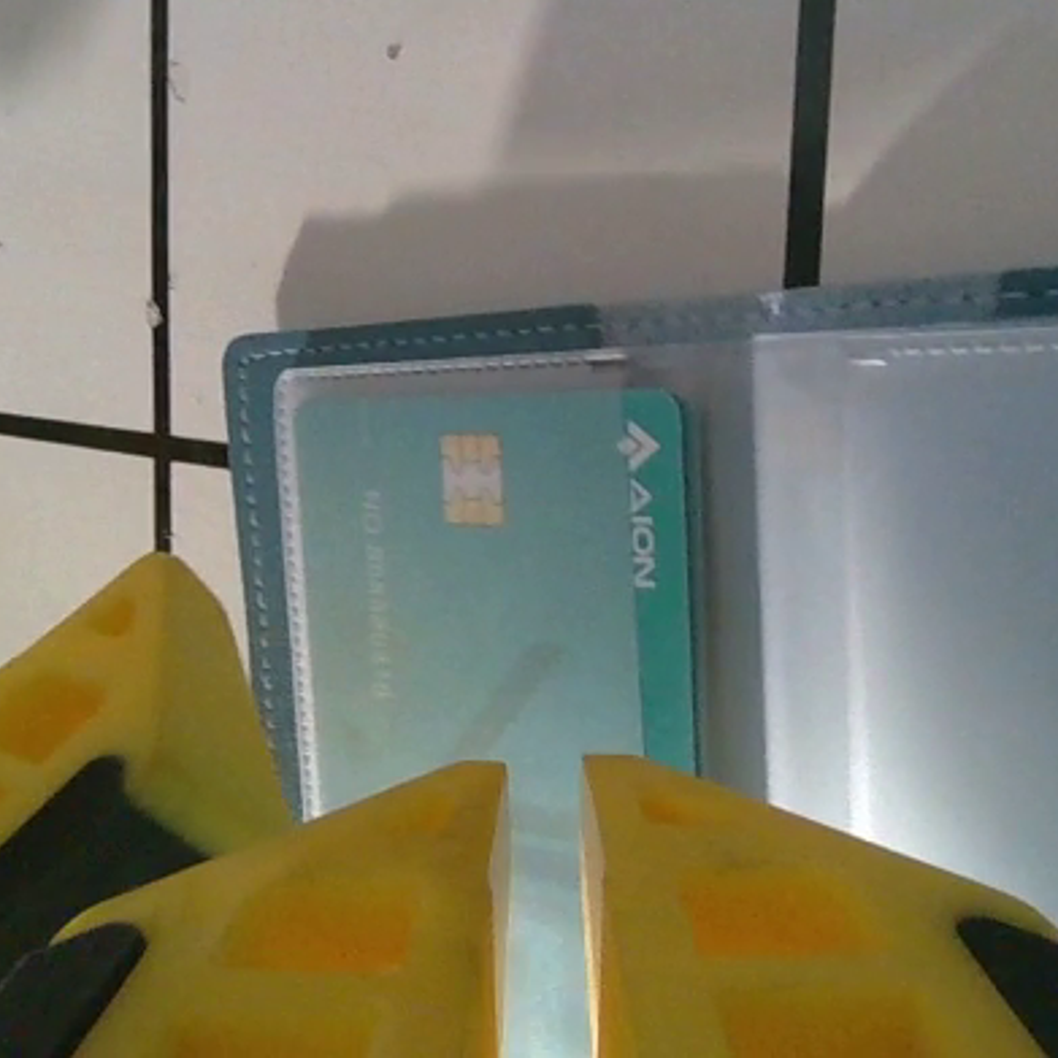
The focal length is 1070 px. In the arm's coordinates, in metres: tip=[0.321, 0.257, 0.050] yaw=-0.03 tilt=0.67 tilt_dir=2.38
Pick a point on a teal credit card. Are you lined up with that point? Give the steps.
Teal credit card: pixel (493, 599)
Spot straight below the gripper: (693, 708)
Gap right in the image ≈ -0.027 m
Gap up in the image ≈ 0.010 m
Image right, in the arm's axes = (cos(yaw), sin(yaw)) = (cos(-0.03), sin(-0.03)) = (1.000, -0.030)
Image up, in the arm's axes = (-sin(yaw), cos(yaw)) = (0.030, 1.000)
Move = gap right × image right + gap up × image up = -0.027 × (1.000, -0.030) + 0.010 × (0.030, 1.000) = (-0.027, 0.011) m
New position = tip + move = (0.321, 0.257) + (-0.027, 0.011) = (0.294, 0.268) m
Length of the move = √((-0.027)² + 0.011²) = 0.029 m
Lined up (within 0.02 m)? 0.029 ≥ 0.02, so no
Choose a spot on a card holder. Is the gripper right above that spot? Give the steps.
Card holder: pixel (255, 572)
Spot straight below the gripper: (693, 708)
Gap right in the image ≈ -0.069 m
Gap up in the image ≈ 0.011 m
Image right, in the arm's axes = (cos(yaw), sin(yaw)) = (cos(-0.03), sin(-0.03)) = (1.000, -0.030)
Image up, in the arm's axes = (-sin(yaw), cos(yaw)) = (0.030, 1.000)
Move = gap right × image right + gap up × image up = -0.069 × (1.000, -0.030) + 0.011 × (0.030, 1.000) = (-0.069, 0.013) m
New position = tip + move = (0.321, 0.257) + (-0.069, 0.013) = (0.252, 0.270) m
Length of the move = √((-0.069)² + 0.013²) = 0.070 m
Lined up (within 0.02 m)? 0.070 ≥ 0.02, so no
